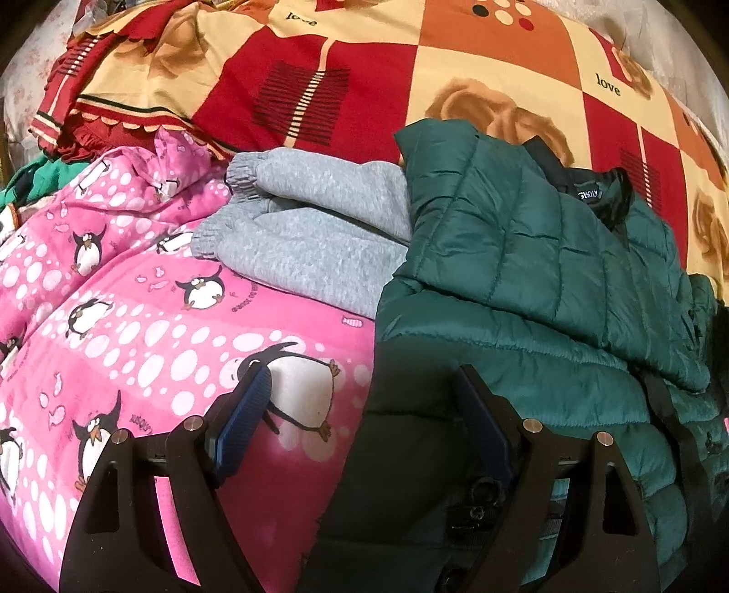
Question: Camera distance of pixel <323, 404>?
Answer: 4.9 in

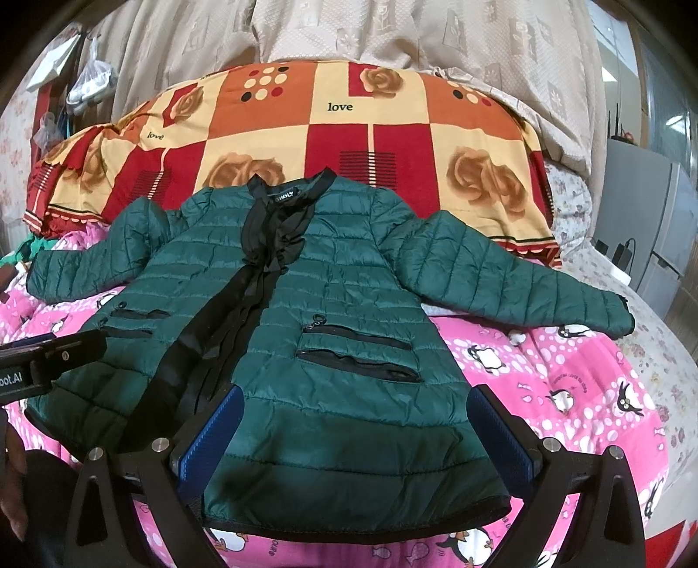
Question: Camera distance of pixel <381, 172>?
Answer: 19.4 in

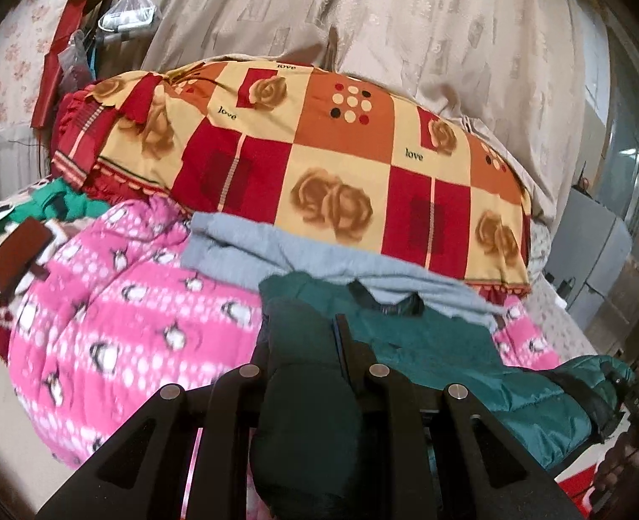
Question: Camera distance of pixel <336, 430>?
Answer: 2.4 in

